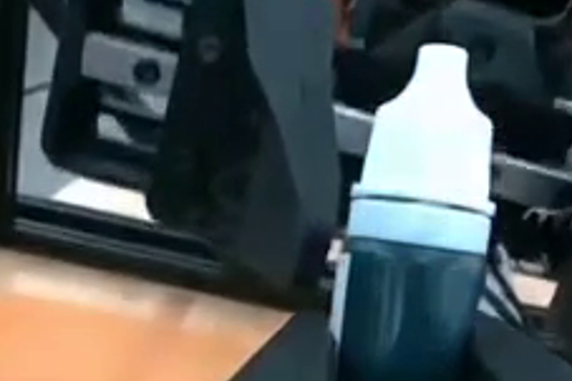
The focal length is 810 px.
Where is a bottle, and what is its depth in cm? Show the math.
Location: (409, 283)
Edges: (346, 235), (483, 255)
Size in the image = sqrt((483 - 346)^2 + (255 - 235)^2) = 138 px
Physical size ≈ 1.7 cm
Distance = focal length * physical size / size in the image = 810 * 1.7 / 138 = 10.0 cm
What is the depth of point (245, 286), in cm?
64.0
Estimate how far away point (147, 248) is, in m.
0.66
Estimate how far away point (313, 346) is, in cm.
9.2
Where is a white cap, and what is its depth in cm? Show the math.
Location: (424, 165)
Edges: (376, 116), (491, 132)
Size in the image = sqrt((491 - 376)^2 + (132 - 116)^2) = 116 px
Physical size ≈ 1.5 cm
Distance = focal length * physical size / size in the image = 810 * 1.5 / 116 = 10.5 cm
